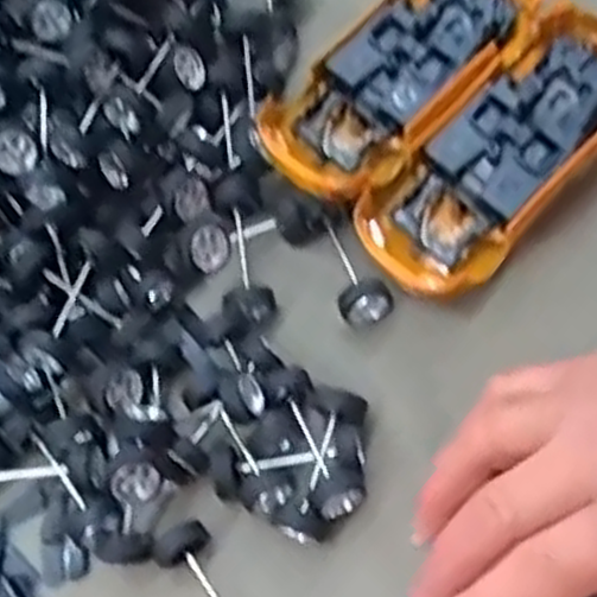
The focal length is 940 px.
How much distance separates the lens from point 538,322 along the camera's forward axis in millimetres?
360

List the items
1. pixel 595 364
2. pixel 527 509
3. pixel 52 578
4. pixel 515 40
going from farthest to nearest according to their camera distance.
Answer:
pixel 515 40
pixel 52 578
pixel 595 364
pixel 527 509

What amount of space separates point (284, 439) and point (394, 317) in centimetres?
6.3

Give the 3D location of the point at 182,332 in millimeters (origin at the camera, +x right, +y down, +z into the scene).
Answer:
(-46, 14, 375)

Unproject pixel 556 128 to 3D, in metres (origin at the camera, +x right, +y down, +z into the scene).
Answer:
(0.098, -0.065, 0.354)

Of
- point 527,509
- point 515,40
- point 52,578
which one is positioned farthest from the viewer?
point 515,40

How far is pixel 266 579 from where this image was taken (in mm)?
330

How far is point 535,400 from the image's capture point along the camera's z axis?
28.6 cm

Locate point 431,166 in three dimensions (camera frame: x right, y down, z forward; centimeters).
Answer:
(5.1, -5.1, 36.3)

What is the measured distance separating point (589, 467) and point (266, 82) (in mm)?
219

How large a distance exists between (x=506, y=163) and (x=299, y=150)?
8.1 centimetres

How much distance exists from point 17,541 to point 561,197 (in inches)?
9.55

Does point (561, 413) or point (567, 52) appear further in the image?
point (567, 52)

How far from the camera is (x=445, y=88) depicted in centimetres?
36.6

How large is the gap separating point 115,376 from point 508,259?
152mm

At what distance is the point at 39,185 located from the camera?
36.2 cm

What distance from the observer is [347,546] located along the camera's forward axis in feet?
1.084

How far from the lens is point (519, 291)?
1.184ft

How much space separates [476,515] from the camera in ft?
0.893

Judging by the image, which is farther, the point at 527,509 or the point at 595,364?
the point at 595,364

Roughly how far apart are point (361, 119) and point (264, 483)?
151 millimetres

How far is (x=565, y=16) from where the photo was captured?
0.370 meters

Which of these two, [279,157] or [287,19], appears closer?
[279,157]
